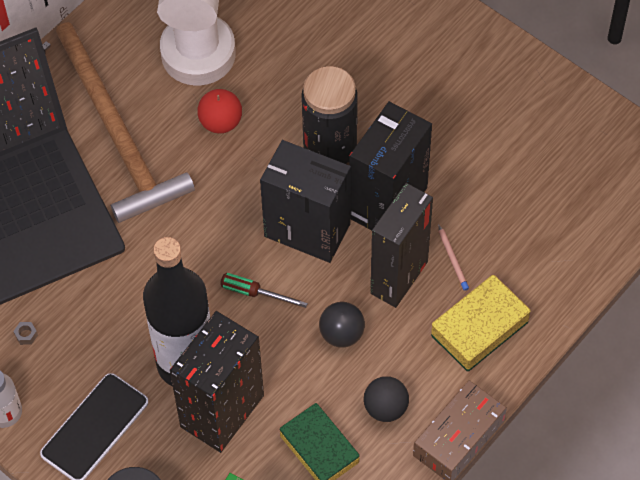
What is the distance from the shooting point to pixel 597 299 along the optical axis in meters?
2.484

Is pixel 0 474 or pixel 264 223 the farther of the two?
pixel 0 474

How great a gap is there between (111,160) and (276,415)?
438 mm

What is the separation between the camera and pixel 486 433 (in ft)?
7.741

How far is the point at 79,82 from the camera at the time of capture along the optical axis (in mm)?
2655

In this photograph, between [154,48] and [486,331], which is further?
[154,48]

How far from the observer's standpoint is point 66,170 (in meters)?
2.572

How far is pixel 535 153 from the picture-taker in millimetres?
2592

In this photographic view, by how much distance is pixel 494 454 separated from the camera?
11.078 feet

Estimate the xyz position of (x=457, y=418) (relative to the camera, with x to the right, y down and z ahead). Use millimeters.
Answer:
(169, 219, 2360)

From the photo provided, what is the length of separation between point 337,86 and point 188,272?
36.2 cm

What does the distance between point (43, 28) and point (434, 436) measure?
96.5 centimetres

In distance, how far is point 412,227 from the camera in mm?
2346

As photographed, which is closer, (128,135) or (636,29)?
(128,135)

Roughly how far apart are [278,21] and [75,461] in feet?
2.324

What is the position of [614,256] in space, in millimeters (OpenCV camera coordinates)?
(385, 22, 2515)

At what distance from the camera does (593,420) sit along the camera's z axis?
11.173 ft
